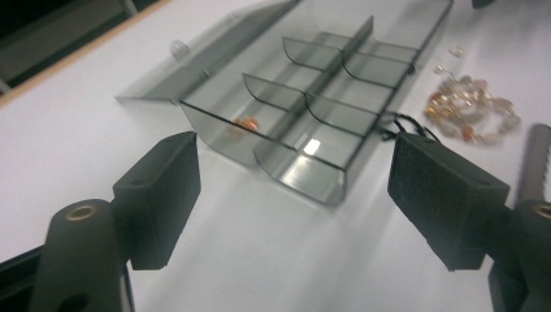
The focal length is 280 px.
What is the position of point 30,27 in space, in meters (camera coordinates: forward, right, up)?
(1.367, -1.195, 0.625)

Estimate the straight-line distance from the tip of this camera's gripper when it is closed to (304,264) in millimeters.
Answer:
70

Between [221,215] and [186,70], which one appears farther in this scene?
[186,70]

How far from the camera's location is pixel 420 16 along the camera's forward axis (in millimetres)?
291

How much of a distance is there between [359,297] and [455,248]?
0.081 meters

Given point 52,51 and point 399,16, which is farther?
point 52,51

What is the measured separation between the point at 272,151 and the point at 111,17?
6.330 ft

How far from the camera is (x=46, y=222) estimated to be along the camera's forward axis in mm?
198

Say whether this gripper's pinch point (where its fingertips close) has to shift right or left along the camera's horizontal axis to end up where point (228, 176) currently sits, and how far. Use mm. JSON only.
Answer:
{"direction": "left", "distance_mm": 43}

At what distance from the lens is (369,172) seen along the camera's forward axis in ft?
0.597

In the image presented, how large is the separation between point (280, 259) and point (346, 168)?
2.55 inches

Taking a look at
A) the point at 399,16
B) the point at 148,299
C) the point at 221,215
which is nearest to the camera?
the point at 148,299

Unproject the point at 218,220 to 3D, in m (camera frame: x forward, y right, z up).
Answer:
(0.178, -0.036, -0.041)

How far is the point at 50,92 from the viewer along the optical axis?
314mm

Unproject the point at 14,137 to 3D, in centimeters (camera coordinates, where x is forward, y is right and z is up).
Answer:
(27.1, -25.2, 1.8)

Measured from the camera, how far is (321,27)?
30.8 centimetres

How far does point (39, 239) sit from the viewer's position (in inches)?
7.47

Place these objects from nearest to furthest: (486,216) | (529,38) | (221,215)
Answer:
(486,216), (221,215), (529,38)

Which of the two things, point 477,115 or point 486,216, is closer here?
point 486,216

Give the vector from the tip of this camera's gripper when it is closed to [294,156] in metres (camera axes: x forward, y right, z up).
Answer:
(0.037, 0.000, 0.002)

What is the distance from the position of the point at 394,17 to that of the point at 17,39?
67.68 inches

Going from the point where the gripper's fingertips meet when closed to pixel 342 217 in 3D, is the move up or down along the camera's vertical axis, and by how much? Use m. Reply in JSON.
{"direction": "down", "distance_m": 0.034}

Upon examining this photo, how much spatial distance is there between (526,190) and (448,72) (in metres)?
0.118

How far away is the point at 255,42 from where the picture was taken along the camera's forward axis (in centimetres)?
22.9

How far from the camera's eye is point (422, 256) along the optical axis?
0.474 feet

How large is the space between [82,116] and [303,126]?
220 mm

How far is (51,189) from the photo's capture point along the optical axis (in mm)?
219
